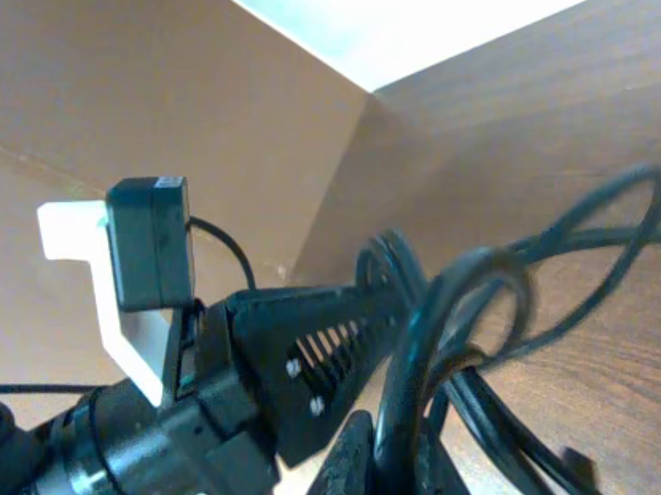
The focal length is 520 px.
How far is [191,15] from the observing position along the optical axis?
954mm

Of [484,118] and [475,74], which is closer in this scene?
[484,118]

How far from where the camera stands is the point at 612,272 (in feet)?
1.292

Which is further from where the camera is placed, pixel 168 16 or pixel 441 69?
pixel 168 16

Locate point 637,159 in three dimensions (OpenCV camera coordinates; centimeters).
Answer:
(26.5, -7.6, 41.7)

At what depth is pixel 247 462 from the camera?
0.587 ft

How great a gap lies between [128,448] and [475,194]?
50.1cm

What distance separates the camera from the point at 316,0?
841 millimetres

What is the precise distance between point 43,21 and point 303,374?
2.921 feet

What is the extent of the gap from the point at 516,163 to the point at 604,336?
0.250 metres

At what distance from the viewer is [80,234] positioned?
0.188m

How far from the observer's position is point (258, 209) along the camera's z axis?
102.1 cm

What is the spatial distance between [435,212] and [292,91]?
0.487m

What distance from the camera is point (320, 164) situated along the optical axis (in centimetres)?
106.0

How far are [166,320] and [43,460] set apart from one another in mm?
63

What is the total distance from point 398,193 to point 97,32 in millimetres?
564

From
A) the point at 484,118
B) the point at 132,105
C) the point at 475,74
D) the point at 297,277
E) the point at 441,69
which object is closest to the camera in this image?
the point at 484,118

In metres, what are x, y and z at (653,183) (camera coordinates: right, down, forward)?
(0.264, -0.053, 0.393)

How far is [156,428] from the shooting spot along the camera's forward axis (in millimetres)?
195

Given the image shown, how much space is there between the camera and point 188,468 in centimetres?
19.5

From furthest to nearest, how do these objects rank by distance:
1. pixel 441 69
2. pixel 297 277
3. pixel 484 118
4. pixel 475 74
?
1. pixel 297 277
2. pixel 441 69
3. pixel 475 74
4. pixel 484 118

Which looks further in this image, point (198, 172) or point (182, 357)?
point (198, 172)

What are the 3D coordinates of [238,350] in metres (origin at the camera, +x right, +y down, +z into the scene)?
(-0.033, 0.039, 0.197)
